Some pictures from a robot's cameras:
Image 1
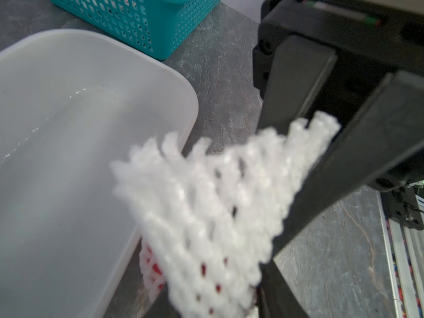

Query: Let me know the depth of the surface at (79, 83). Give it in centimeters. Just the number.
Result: 20.9
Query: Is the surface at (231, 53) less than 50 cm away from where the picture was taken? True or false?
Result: True
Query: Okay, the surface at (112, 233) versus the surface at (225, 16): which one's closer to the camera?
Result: surface at (112, 233)
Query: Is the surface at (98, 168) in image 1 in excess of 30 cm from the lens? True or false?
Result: False
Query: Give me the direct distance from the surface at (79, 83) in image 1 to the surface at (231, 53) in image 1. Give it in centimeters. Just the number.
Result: 26.4
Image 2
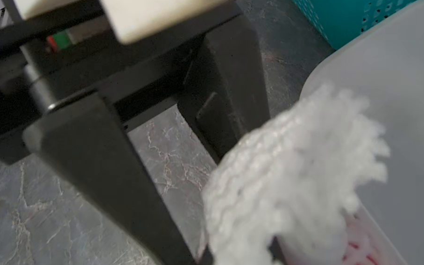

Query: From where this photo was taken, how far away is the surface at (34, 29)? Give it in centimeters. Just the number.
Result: 8.8
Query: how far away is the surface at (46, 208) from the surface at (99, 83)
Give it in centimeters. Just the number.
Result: 27.6
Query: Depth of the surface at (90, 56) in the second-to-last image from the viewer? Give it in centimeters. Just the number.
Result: 19.5
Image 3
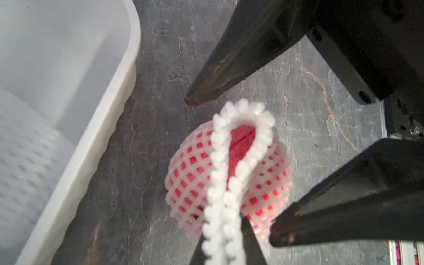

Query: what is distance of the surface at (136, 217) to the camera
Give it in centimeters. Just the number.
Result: 16.0
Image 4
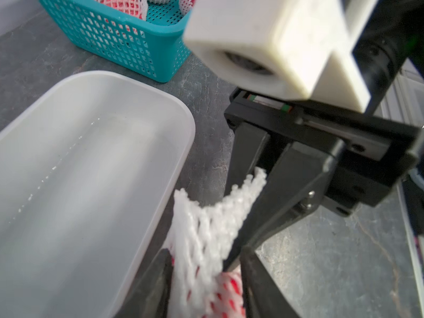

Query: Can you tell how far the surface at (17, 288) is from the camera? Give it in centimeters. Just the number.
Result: 15.8
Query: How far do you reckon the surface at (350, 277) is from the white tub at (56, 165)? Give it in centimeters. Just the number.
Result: 37.1
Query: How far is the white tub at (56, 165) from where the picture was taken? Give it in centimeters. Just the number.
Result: 20.4
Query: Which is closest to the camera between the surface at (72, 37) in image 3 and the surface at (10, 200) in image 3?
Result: surface at (10, 200) in image 3
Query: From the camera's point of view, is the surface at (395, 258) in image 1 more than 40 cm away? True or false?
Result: False
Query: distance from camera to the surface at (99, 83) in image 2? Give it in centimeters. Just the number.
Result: 8.9
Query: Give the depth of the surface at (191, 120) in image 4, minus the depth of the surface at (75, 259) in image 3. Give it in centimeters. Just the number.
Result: 5.8
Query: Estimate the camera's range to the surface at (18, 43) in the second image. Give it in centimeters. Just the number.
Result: 8.8
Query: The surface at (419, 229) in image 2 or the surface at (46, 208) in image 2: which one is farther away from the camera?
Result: surface at (46, 208) in image 2
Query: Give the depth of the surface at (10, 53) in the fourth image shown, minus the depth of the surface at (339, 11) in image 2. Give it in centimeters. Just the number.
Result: 6.7
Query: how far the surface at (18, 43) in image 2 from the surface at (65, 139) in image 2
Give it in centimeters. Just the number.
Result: 2.9
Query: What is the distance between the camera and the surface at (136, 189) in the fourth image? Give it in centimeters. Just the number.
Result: 21.7
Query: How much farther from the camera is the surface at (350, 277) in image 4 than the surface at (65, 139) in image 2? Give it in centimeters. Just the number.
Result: 13.8
